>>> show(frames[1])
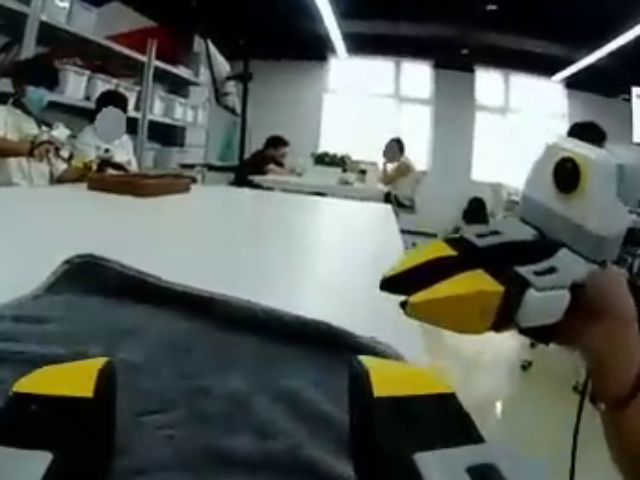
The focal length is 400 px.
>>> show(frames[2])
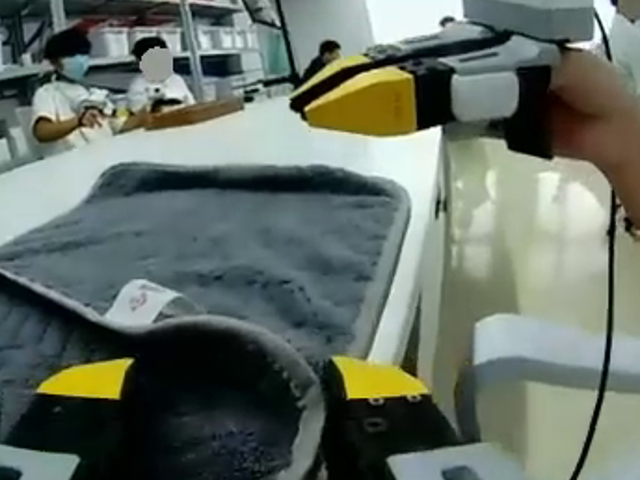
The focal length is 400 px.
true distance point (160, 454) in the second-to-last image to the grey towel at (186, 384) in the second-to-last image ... 0.07 m
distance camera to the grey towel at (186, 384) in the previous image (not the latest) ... 0.23 m
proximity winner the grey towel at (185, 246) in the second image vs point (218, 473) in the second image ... Point (218, 473) in the second image
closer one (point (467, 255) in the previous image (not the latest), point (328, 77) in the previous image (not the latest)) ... Point (467, 255) in the previous image (not the latest)
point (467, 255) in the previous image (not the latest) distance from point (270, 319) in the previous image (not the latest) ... 0.17 m
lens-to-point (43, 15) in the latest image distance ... 2.11 m
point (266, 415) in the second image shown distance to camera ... 0.11 m
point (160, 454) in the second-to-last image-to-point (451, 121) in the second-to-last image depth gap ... 4.92 m
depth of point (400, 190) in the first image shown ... 4.54 m
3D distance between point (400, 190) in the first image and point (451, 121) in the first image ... 1.45 m
